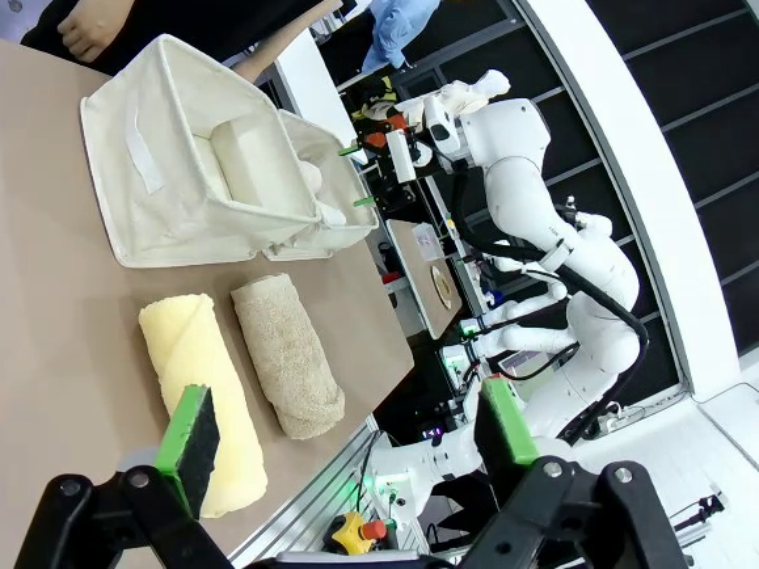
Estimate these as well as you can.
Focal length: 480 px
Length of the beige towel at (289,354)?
20.7 centimeters

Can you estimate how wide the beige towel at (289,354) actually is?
8.8 centimeters

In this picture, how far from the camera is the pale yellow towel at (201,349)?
42.3 centimeters

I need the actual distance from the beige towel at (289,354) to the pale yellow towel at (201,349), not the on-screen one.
16.2 centimeters

